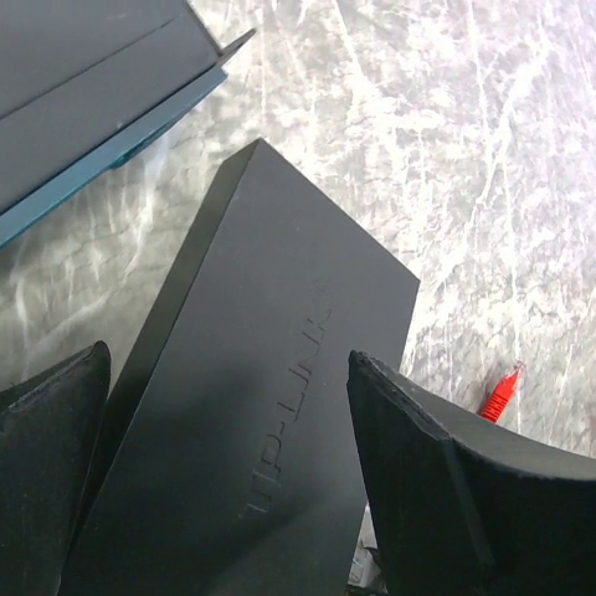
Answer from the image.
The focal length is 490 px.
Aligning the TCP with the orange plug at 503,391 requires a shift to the right.
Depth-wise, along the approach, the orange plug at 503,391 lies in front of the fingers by 55mm.
